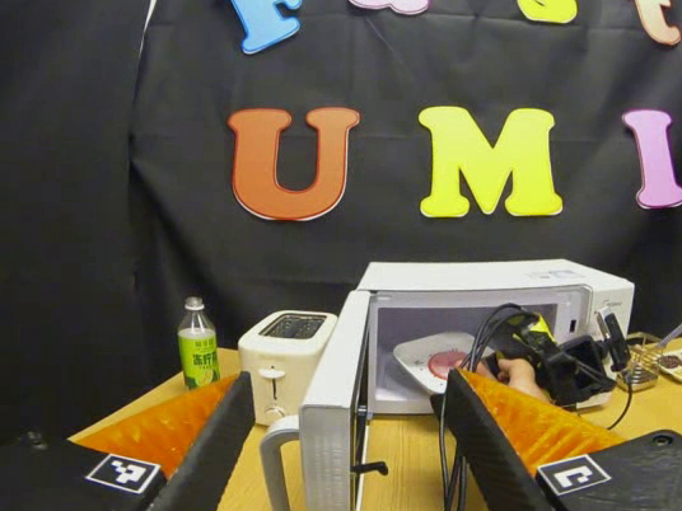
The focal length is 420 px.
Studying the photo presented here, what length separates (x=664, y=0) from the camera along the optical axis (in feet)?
2.38

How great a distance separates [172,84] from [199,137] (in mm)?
194

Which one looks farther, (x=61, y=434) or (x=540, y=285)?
(x=61, y=434)

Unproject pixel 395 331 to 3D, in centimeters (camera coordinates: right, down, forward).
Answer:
(8.0, 13.2, 60.4)

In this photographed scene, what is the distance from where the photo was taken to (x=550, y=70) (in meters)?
0.84

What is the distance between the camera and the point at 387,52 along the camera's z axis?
87.4 centimetres

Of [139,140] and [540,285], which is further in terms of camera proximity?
[139,140]

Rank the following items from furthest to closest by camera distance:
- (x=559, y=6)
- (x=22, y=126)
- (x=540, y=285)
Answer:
(x=559, y=6), (x=22, y=126), (x=540, y=285)

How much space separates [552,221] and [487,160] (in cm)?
23.1

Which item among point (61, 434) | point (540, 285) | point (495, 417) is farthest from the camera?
point (61, 434)

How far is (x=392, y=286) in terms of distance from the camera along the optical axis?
56.2cm

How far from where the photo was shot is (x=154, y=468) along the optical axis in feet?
0.26

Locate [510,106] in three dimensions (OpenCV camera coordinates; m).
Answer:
(0.414, -0.402, 0.861)

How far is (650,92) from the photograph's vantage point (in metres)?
0.79

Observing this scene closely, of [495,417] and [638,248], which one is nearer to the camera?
[495,417]

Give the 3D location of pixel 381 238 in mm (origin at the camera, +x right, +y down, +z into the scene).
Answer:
(90, -43, 913)

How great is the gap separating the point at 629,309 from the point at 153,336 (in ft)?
3.37

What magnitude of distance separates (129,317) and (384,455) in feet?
2.36

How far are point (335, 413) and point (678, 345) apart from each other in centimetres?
92.1

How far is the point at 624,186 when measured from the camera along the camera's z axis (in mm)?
831

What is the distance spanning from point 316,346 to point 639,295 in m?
0.87

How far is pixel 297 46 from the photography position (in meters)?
0.89

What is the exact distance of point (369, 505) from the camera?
0.38m
